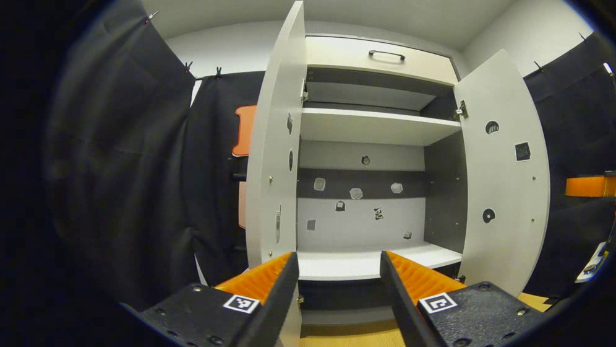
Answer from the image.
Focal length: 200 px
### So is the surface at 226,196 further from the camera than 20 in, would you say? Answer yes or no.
Yes

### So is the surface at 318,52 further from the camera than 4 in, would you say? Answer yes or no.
Yes

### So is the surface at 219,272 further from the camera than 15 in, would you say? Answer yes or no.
Yes

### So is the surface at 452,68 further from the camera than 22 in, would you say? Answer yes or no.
No

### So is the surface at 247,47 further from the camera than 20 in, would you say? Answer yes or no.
Yes

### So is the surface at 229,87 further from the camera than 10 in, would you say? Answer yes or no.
Yes

